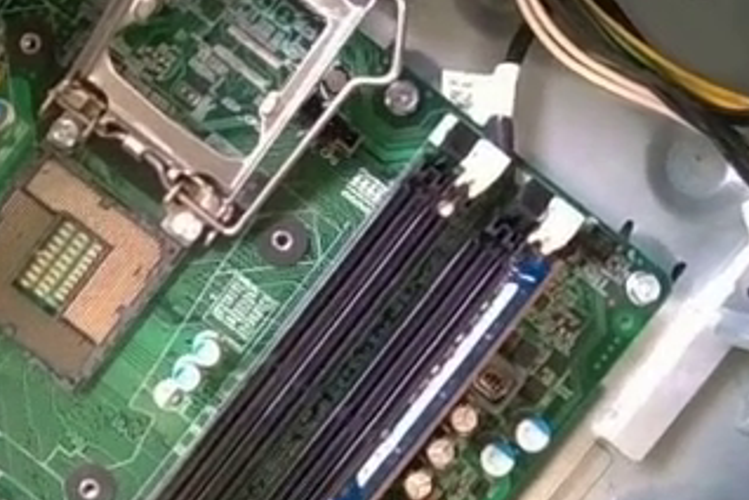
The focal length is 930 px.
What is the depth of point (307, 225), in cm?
22.0
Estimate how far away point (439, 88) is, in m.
0.229
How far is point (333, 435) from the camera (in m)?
0.216
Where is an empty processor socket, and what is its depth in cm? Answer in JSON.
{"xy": [57, 253], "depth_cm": 22.0}
